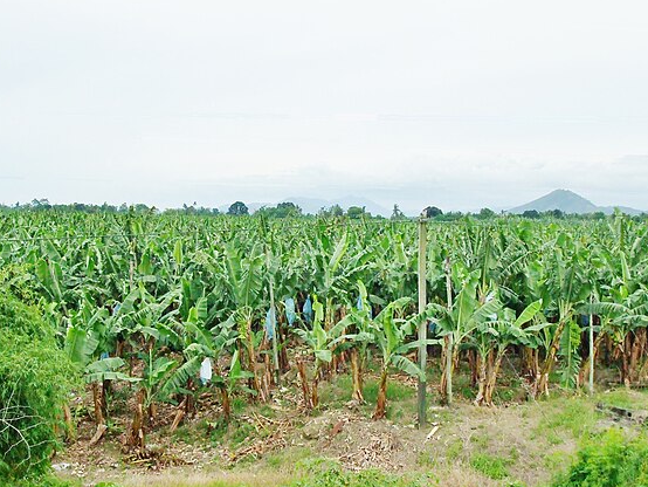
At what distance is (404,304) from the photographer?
12466 millimetres

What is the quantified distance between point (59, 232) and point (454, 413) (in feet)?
47.9

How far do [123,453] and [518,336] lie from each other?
658cm

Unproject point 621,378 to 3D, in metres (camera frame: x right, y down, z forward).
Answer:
(5.84, 2.67, 14.05)

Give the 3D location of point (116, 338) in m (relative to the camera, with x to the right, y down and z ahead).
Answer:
(-3.55, 1.63, 11.61)

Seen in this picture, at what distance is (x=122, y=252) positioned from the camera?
1463cm

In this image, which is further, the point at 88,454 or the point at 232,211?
the point at 232,211

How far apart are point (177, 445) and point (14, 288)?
11.6 feet

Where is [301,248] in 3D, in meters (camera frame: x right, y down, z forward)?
(-0.49, 0.12, 14.75)

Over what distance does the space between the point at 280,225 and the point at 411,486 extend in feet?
73.3

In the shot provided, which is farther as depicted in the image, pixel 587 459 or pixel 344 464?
pixel 344 464

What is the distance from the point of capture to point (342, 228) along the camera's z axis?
64.1ft

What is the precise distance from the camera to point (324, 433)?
10627 millimetres

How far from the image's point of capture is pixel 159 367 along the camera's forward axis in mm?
10248

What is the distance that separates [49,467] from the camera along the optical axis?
6975 millimetres

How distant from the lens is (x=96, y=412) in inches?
426

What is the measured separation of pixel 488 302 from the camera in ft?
37.0

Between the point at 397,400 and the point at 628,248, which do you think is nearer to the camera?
the point at 397,400

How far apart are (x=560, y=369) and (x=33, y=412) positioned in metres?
10.9

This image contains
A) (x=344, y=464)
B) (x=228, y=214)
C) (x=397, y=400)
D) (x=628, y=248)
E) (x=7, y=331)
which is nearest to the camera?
(x=7, y=331)

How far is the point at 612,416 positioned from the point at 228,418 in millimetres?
6101

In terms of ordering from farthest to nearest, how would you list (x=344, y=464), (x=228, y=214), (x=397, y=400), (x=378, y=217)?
(x=228, y=214) > (x=378, y=217) > (x=397, y=400) > (x=344, y=464)

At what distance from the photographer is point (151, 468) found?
9.79 meters
